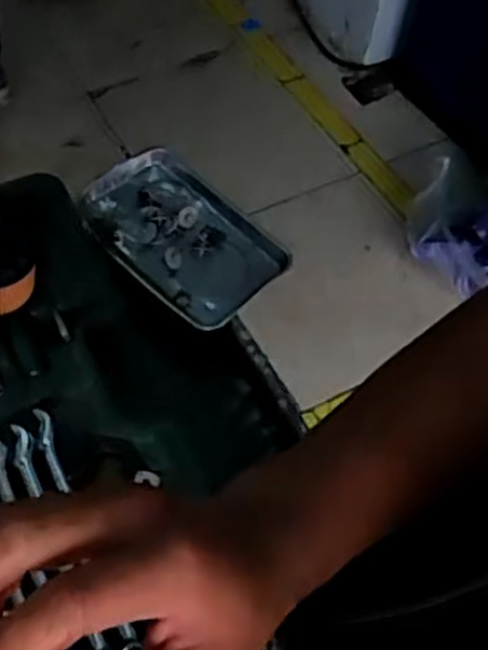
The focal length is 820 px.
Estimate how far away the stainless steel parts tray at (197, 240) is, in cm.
92.3
